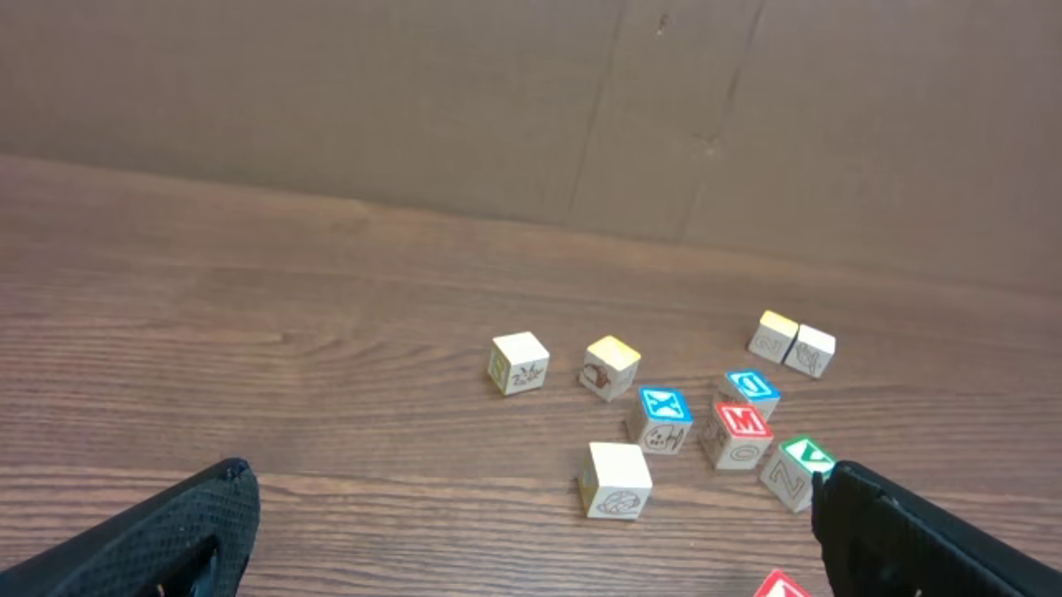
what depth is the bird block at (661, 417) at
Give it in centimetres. Its depth is about 34 centimetres.
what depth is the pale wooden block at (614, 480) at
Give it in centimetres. Its depth is about 29 centimetres.
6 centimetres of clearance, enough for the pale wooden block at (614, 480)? yes
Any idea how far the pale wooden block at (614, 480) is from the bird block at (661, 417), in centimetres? I'd say 7 centimetres.
